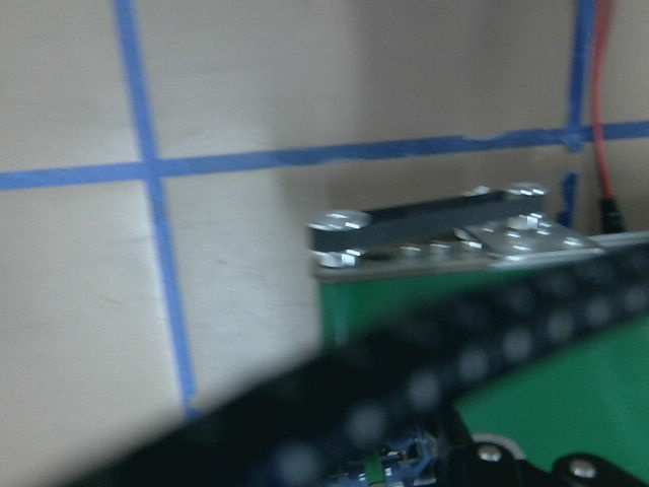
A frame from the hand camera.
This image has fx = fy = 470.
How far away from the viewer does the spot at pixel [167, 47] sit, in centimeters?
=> 24.2 centimeters
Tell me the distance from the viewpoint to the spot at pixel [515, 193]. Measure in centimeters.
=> 24.0 centimeters
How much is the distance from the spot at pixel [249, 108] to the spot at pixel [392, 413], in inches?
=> 7.1 inches
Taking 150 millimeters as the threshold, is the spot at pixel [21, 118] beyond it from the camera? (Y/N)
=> Y
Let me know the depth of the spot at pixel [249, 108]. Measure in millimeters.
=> 254 millimeters
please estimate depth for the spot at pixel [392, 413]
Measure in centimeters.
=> 13.8 centimeters
